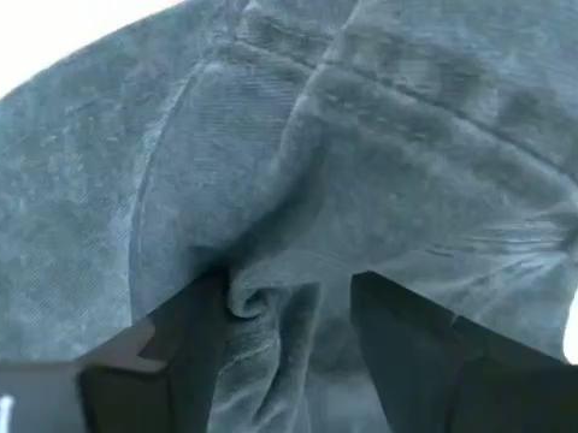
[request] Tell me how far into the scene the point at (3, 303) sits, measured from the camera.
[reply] I'd say 4.2 inches.
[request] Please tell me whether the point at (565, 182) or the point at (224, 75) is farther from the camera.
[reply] I'd go with the point at (565, 182).
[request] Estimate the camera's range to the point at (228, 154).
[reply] It's about 4.0 inches away.
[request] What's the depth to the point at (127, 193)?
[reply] Estimated at 4.0 inches.
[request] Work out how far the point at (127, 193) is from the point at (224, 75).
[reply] Estimated: 1.6 inches.
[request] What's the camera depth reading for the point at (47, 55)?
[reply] I'd say 3.7 inches.
